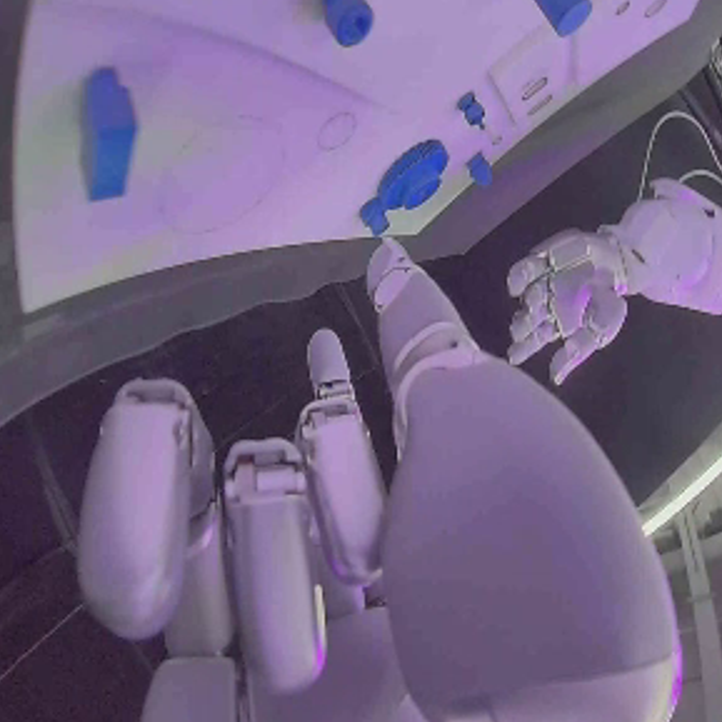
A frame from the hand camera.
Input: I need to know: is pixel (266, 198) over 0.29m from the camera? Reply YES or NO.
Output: NO.
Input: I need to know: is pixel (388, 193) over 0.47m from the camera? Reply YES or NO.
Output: NO.
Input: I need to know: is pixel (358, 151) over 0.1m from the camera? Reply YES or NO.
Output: YES.
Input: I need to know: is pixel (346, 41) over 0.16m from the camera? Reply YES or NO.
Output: NO.
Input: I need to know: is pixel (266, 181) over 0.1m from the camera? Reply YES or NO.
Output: YES.
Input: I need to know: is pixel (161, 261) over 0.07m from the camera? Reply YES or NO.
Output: YES.
